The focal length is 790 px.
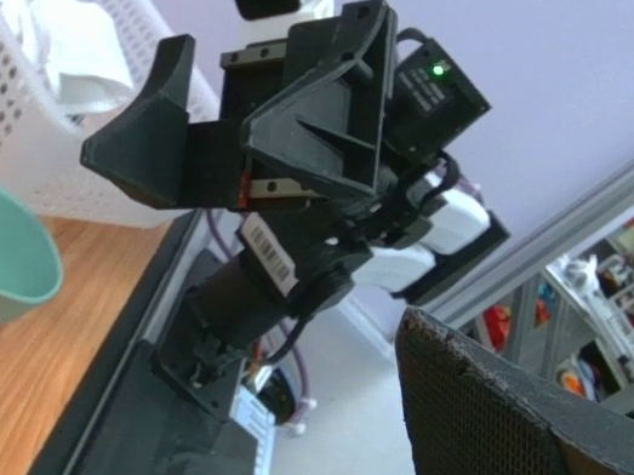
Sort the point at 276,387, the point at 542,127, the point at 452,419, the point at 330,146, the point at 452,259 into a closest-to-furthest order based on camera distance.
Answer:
the point at 452,419, the point at 330,146, the point at 276,387, the point at 452,259, the point at 542,127

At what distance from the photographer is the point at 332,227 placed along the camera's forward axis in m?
0.543

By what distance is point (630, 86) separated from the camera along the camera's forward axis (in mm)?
847

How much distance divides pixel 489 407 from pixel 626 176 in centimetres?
82.2

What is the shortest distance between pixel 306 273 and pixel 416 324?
0.404 meters

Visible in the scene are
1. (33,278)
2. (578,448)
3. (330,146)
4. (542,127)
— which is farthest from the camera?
(542,127)

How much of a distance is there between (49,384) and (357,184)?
0.216m

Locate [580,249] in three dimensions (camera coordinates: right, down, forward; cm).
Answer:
(27.7, 1.2, 90.5)

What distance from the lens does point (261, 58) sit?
438 millimetres

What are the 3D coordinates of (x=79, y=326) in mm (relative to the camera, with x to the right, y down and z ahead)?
(-157, 59, 502)

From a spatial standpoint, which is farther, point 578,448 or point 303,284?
point 303,284

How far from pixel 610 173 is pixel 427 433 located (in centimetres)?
80.1

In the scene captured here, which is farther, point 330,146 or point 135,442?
point 135,442

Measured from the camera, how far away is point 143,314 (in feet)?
1.885

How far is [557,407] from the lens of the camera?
0.339 ft

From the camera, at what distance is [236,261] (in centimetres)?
59.1

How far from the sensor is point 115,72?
22.63 inches

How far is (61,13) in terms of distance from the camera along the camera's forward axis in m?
0.541

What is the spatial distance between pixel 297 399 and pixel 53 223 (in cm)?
25.1

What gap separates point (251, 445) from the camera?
56.9 centimetres

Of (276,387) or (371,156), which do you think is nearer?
(371,156)

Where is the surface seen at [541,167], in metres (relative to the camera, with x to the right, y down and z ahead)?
(0.231, -0.074, 0.879)

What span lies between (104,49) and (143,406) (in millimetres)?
264
